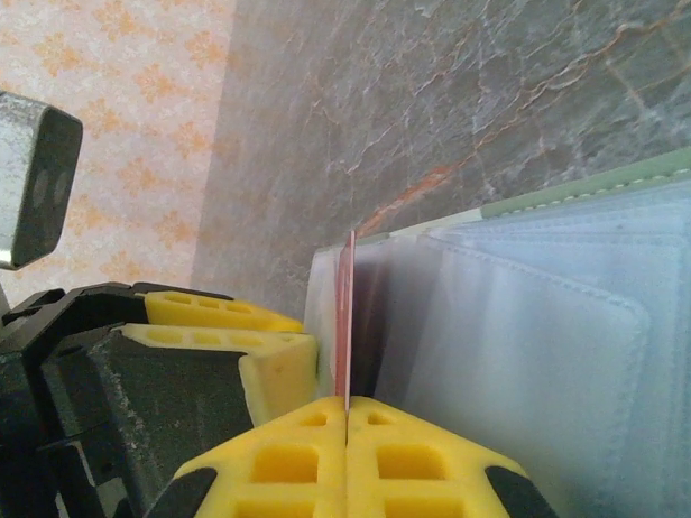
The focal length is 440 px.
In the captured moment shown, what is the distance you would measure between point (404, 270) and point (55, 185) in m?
0.105

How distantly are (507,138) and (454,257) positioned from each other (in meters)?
0.030

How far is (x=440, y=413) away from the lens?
0.098 m

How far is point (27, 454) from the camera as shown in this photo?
0.106m

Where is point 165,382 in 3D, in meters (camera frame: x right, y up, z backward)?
(-0.045, -0.031, -0.110)

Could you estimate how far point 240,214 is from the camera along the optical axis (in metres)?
0.366

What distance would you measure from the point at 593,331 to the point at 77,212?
701mm

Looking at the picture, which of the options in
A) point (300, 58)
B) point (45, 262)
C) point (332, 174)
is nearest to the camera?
point (332, 174)

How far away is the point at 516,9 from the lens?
10.1 cm

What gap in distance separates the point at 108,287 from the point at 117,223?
544mm

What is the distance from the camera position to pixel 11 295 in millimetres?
600

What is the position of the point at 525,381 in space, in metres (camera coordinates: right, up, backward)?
(0.032, -0.022, -0.078)

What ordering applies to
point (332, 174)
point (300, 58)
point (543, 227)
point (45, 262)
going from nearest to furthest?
1. point (543, 227)
2. point (332, 174)
3. point (300, 58)
4. point (45, 262)

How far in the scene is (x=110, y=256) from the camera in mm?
644

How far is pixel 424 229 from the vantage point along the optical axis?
0.121 meters

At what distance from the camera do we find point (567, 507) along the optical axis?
2.72 inches

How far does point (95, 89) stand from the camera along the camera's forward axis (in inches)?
24.31

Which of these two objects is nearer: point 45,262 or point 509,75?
point 509,75

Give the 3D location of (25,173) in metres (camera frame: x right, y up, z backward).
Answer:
(-0.079, 0.021, -0.108)

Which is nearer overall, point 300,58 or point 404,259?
point 404,259

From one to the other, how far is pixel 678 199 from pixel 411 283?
0.066 metres

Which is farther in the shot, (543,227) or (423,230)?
(423,230)

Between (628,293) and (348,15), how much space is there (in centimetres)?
18.6
